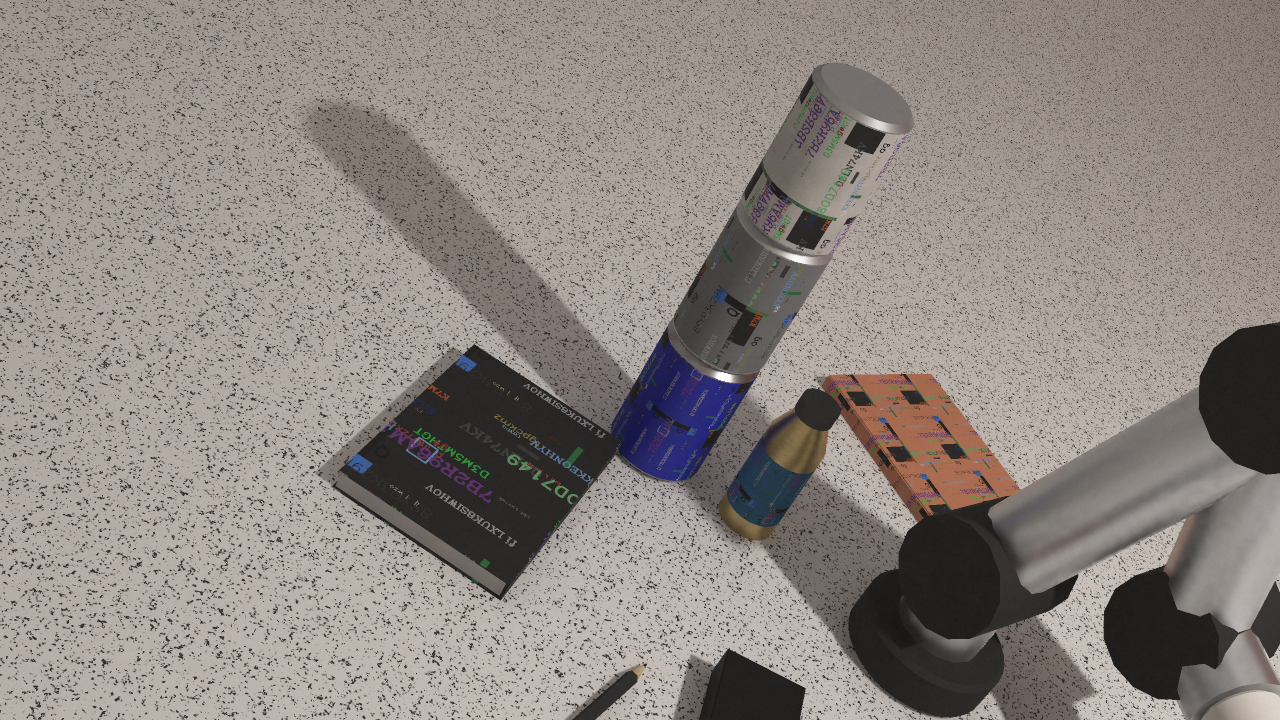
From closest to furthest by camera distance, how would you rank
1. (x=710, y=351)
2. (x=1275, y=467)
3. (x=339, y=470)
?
(x=1275, y=467), (x=339, y=470), (x=710, y=351)

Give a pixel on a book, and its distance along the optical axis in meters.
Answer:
(920, 441), 1.364 meters

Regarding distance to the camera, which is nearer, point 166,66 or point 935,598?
point 935,598

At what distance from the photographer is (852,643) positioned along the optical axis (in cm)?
114.5

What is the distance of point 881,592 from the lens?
45.33 inches

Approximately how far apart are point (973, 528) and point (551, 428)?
0.30 metres

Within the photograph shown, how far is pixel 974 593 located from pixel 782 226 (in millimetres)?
273

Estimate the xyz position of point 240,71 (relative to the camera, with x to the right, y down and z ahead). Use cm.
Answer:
(-33.8, -24.4, 136.9)

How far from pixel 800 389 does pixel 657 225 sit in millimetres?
216

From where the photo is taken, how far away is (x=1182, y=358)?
173.7 centimetres

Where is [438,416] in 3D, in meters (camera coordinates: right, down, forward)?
(-0.139, 0.039, 1.119)

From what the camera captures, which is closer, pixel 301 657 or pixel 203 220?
pixel 301 657

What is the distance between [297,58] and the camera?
4.673ft

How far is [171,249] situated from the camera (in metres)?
1.16

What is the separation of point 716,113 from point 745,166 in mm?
93

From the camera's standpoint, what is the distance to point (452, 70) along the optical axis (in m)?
1.53

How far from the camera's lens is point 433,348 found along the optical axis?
3.937ft

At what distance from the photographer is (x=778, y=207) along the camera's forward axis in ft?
3.46
